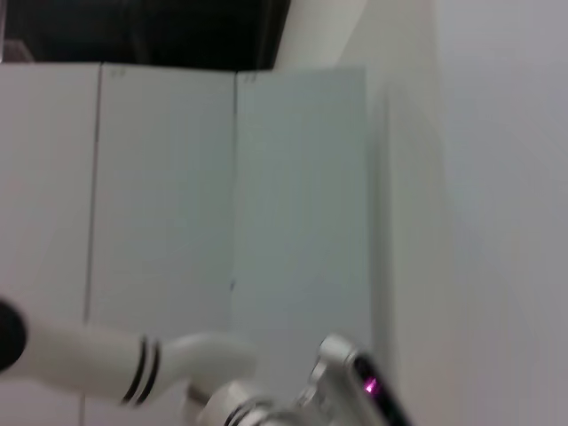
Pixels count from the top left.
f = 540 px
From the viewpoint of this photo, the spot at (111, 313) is 1.39 m away.
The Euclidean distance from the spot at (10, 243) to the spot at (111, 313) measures 0.32 m.
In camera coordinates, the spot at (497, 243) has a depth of 0.79 m.
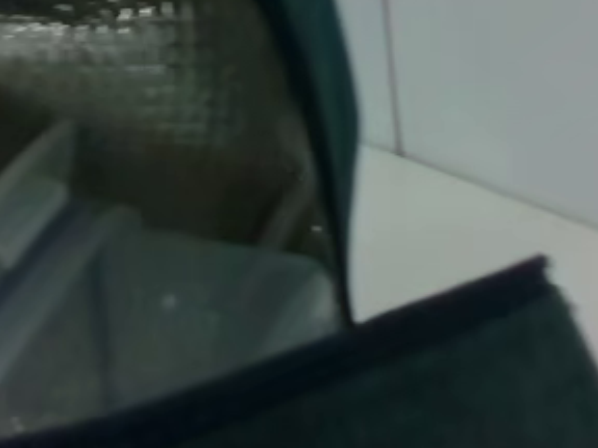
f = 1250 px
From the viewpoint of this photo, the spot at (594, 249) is 0.56 m away.
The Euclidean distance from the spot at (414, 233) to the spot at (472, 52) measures 0.09 m.
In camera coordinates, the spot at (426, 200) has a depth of 0.63 m.
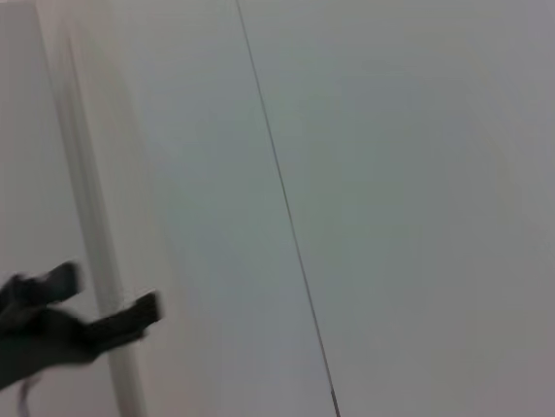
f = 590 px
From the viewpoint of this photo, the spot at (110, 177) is 1.09 m away.
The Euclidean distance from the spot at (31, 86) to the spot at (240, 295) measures 0.78 m.
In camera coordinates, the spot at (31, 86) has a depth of 1.26 m.
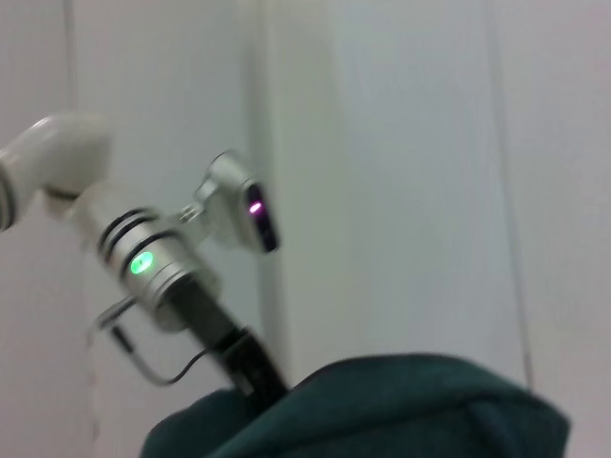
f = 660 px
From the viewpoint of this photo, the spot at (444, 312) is 0.81 m away.
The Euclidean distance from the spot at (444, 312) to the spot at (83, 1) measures 1.00 m.
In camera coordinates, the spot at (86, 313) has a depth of 1.38 m.
